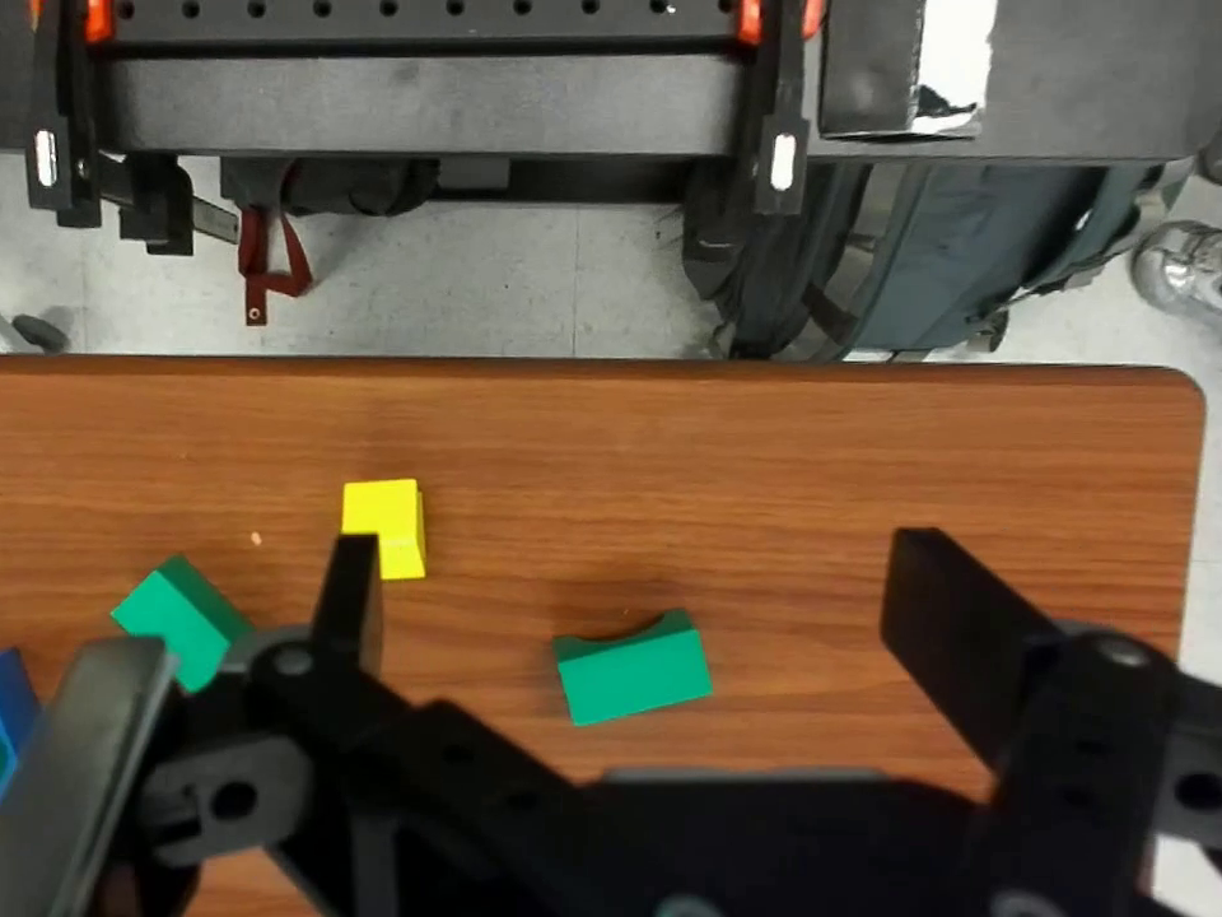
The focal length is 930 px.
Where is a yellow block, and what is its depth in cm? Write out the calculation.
Position in the image: (382, 513)
Endpoints: (380, 481), (385, 579)
Apparent size = √((385 − 380)² + (579 − 481)²) = 98 px
Real size ≈ 4.0 cm
Depth = focal length × real size ÷ apparent size = 930 × 4.0 ÷ 98 = 38.0 cm
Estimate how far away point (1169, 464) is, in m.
0.387
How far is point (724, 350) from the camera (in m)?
0.993
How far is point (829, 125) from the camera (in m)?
0.349
